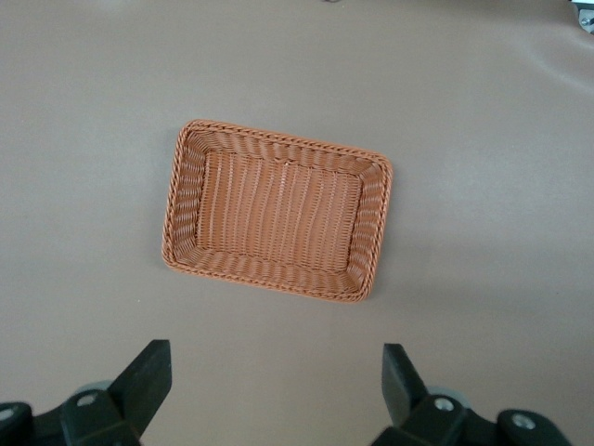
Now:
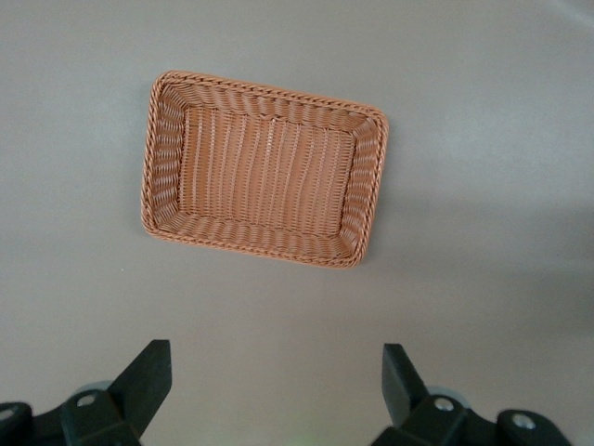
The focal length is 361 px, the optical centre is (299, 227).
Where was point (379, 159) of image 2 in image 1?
[384, 200]
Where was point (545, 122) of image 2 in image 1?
[537, 168]
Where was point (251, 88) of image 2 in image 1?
[268, 136]
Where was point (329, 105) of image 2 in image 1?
[338, 151]
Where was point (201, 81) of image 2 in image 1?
[223, 129]
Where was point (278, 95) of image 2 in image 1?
[292, 142]
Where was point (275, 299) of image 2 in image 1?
[284, 332]
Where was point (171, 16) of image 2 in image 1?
[197, 72]
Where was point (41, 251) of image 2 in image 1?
[64, 281]
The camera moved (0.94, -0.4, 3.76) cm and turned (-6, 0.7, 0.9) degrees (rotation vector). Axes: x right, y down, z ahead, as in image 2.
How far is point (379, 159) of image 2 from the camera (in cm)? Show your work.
Same point in image 1: (384, 200)
Lens distortion: small
Without the rotation = (384, 200) rotated by (6, -0.7, -0.9) degrees = (380, 160)
Shift in x = 380 − 379 = 1 px, too small to triangulate
Depth ≈ 52.3 cm
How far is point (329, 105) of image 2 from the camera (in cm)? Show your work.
Same point in image 1: (338, 151)
Lens distortion: small
Without the rotation = (338, 151) rotated by (6, -0.7, -0.9) degrees = (333, 110)
Shift in y = 110 − 105 = 5 px, too small to triangulate
Depth ≈ 51.2 cm
